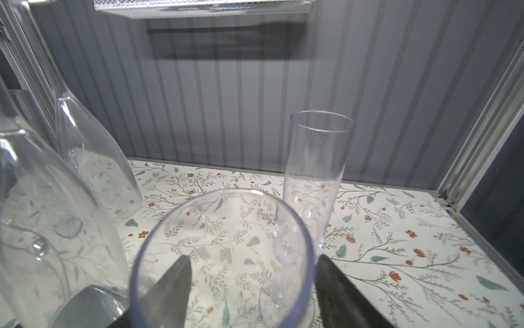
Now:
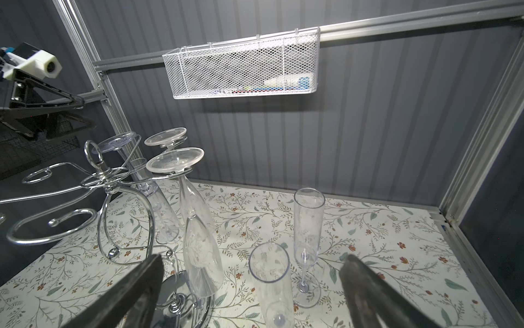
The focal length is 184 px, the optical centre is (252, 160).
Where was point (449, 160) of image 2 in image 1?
[457, 131]
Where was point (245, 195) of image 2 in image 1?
[208, 176]
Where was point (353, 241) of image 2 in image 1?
[351, 230]
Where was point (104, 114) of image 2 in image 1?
[2, 54]
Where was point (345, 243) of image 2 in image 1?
[341, 232]
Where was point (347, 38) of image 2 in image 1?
out of view
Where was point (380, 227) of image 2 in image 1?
[381, 212]
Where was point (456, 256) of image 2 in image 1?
[478, 245]
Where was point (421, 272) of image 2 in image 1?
[445, 269]
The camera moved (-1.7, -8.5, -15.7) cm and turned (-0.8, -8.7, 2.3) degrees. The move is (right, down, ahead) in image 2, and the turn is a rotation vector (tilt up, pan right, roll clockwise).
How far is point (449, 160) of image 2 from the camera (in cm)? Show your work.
In image 1: (457, 131)
Lens distortion: small
Without the rotation = (457, 131) rotated by (0.8, 8.7, -2.3) degrees = (532, 111)
Disparity in x = 532 - 449 = 83 px
Pixels from centre = 532 - 252 = 280 px
Depth = (focal length * move right - pixels from centre * move ahead) / disparity = (184 * (-1.7) - 280 * (-15.7)) / 83 = (-312.8 - (-4396)) / 83 = 4083.2 / 83 = 49.2 cm
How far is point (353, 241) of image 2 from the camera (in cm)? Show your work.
In image 1: (351, 230)
Lens distortion: small
Without the rotation = (351, 230) rotated by (0.8, 8.7, -2.3) degrees = (393, 229)
Disparity in x = 393 - 353 = 40 px
Pixels from centre = 393 - 252 = 141 px
Depth = (focal length * move right - pixels from centre * move ahead) / disparity = (184 * (-1.7) - 141 * (-15.7)) / 40 = (-312.8 - (-2213.7)) / 40 = 1900.9 / 40 = 47.5 cm
